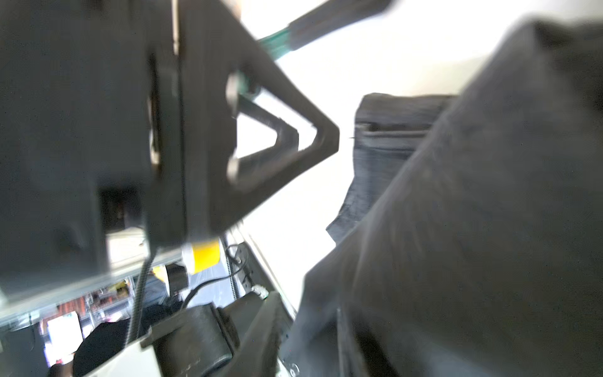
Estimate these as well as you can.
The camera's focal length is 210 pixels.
How far do the fingertips need to slide left or right to match up with the dark cloth at (394, 121)?
6.6cm right.
How far ahead of the fingertips, in the direction they point, is the dark cloth at (394, 121)?
9.5cm.
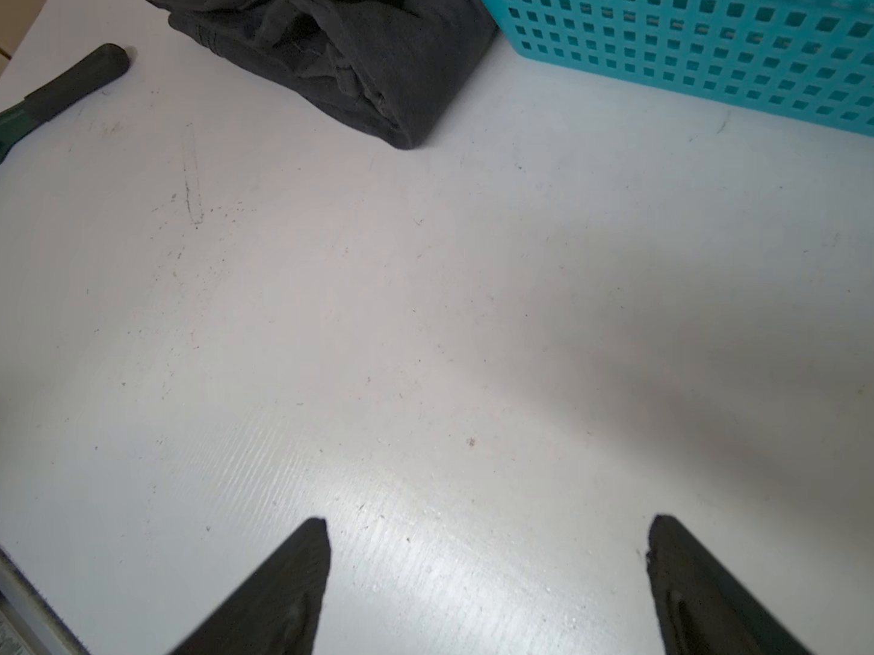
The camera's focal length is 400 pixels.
How far do the fingertips need to slide left or right to match up with the dark cloth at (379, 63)?
5.6cm left.
How far ahead of the fingertips, in the direction they point, is the dark cloth?
20.3cm.
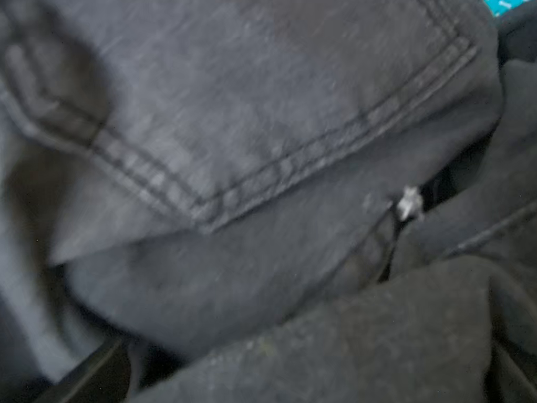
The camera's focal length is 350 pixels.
How far do the fingertips need to slide left or right to match up with the cloth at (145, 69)?
3.8cm left.
How far ahead of the fingertips, in the direction they point, is the cloth?
2.8cm.
